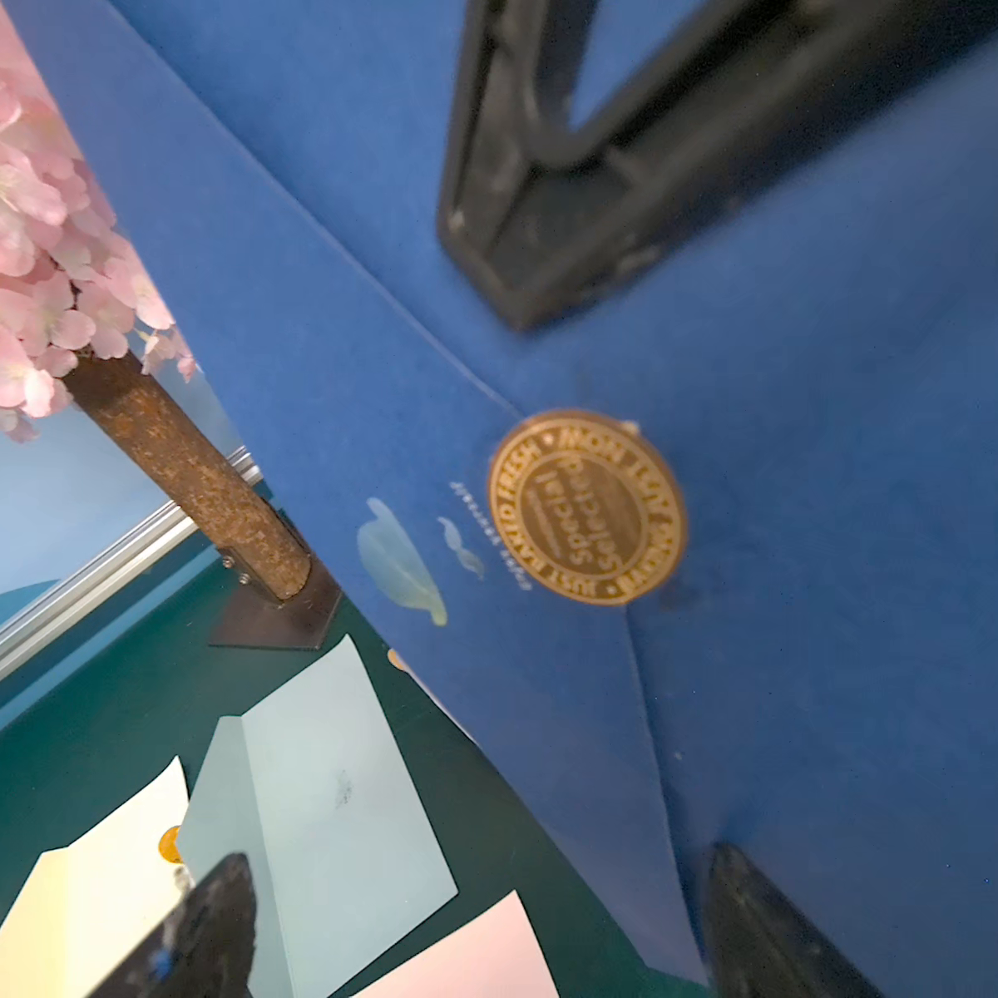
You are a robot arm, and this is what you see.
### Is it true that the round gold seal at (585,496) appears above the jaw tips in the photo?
Yes

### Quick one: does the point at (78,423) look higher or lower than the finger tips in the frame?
Higher

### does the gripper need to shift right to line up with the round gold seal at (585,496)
Yes

